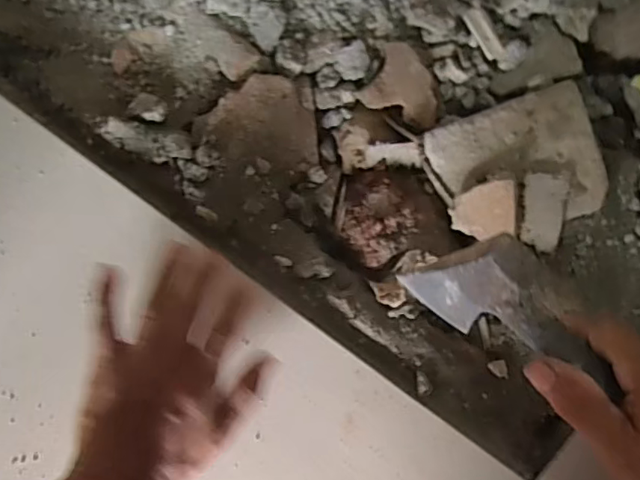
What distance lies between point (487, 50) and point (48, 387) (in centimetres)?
41.0

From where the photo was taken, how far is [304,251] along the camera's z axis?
1.357ft

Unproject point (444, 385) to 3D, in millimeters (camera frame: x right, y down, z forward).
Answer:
(91, 106, 407)

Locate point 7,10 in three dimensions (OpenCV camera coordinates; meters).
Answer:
(-0.234, -0.172, 0.429)

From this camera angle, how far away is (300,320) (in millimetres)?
399

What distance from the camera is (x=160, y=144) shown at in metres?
0.411

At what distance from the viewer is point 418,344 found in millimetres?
409

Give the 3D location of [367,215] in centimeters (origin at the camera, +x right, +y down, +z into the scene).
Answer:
(3.5, -1.8, 41.5)

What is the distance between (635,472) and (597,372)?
4.9 cm

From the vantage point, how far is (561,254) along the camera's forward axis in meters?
0.420

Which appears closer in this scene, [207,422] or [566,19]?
[207,422]

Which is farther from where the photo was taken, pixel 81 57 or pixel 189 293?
pixel 81 57

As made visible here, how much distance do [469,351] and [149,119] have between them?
0.966 feet

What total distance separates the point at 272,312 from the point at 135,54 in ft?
0.731

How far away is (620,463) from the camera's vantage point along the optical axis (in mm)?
263

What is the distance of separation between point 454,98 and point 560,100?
76mm

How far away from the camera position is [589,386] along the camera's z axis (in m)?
0.274

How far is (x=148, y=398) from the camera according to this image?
33.3 cm

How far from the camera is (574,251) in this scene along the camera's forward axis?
1.381 ft

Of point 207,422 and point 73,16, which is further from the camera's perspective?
point 73,16

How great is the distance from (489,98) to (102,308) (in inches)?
12.31
